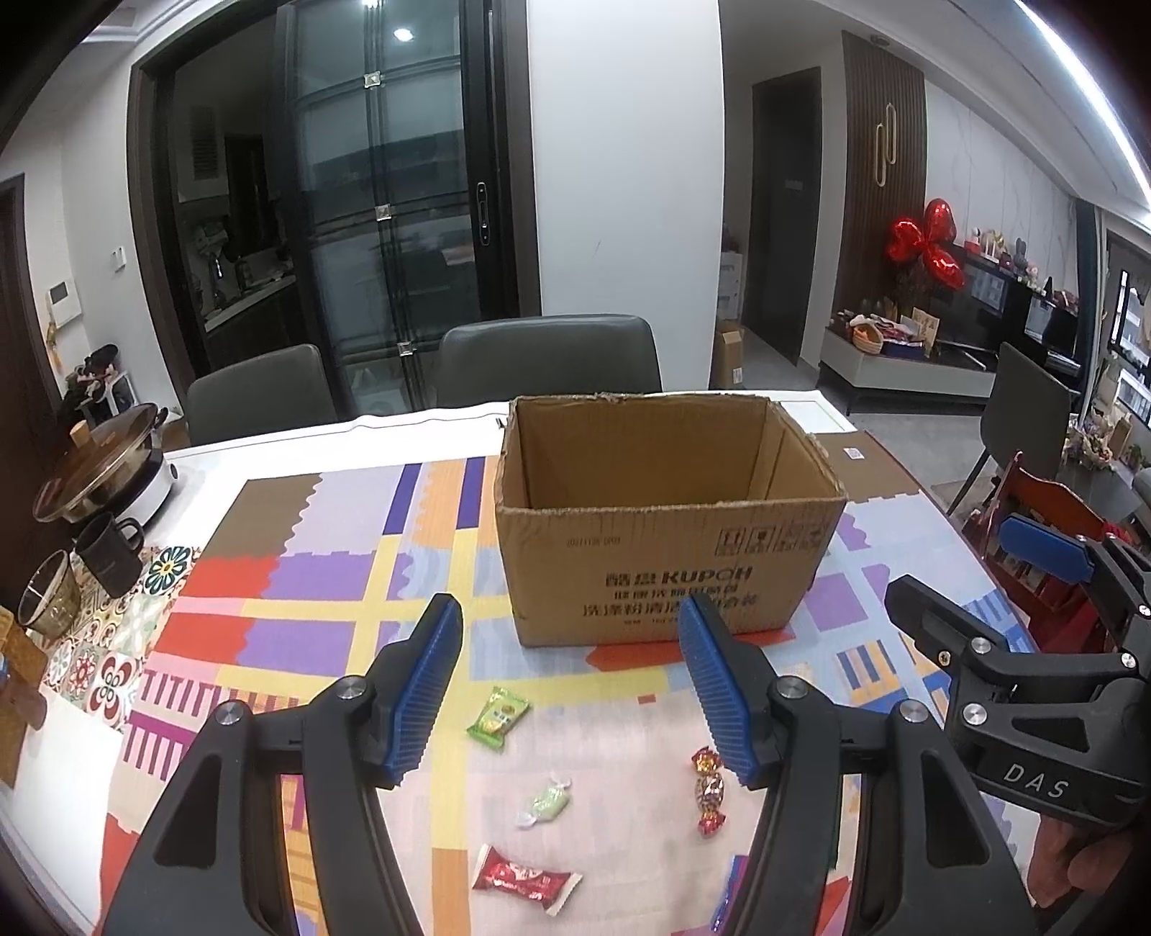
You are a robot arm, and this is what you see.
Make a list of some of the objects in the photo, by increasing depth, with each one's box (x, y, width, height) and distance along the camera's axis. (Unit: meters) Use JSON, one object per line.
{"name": "red candy wrapper", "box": [691, 747, 35, 91], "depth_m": 0.234}
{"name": "pale green wrapped candy", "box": [517, 775, 54, 54], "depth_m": 0.240}
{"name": "brown cardboard box", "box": [494, 395, 351, 251], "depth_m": 0.254}
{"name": "green candy packet", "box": [467, 686, 63, 65], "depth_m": 0.299}
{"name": "dark gray chair", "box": [437, 315, 225, 93], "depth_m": 0.715}
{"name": "dark gray chair", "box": [185, 344, 152, 102], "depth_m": 0.733}
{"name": "brown cardboard box", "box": [711, 320, 33, 69], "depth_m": 1.531}
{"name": "red balloon", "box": [885, 217, 40, 47], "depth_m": 1.678}
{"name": "wicker basket", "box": [852, 323, 31, 32], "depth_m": 1.863}

